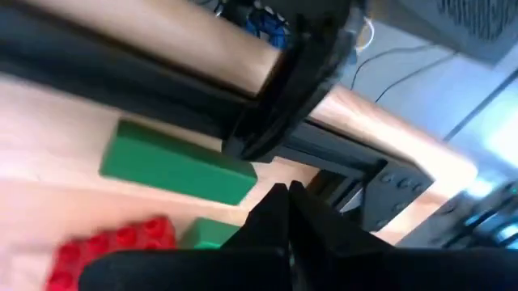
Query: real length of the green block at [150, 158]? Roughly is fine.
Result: 72 mm
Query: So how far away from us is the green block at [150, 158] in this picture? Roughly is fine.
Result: 117 mm
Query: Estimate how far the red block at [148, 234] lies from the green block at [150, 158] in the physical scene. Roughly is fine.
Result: 58 mm
